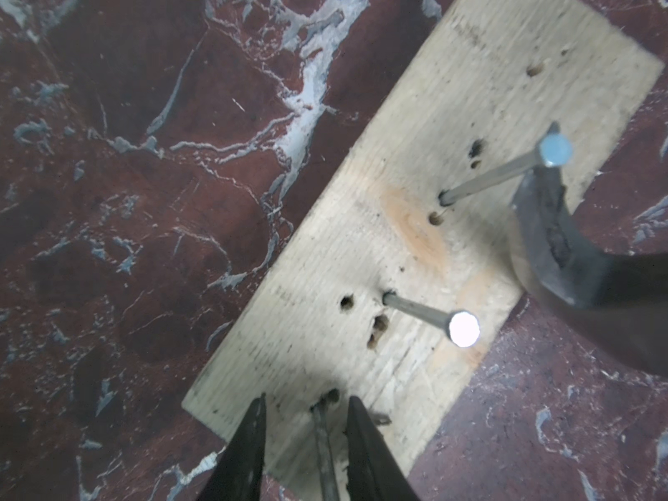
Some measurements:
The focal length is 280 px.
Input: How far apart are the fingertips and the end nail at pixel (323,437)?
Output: Around 1.2 centimeters
